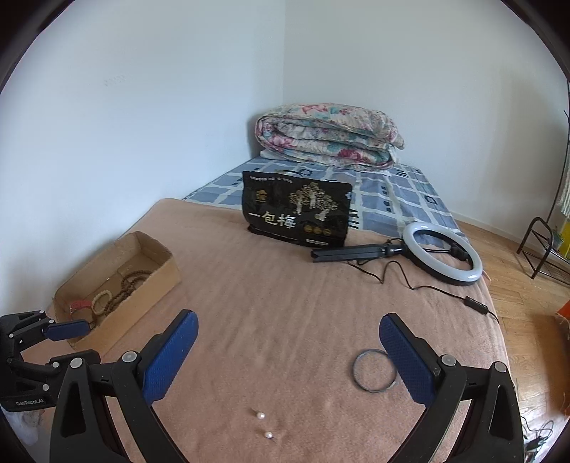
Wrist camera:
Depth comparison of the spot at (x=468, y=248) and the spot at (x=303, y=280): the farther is the spot at (x=468, y=248).
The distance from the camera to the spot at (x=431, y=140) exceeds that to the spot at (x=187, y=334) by 101.0 cm.
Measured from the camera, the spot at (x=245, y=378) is 25.1 cm away.
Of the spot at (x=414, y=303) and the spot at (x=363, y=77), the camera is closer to the spot at (x=414, y=303).
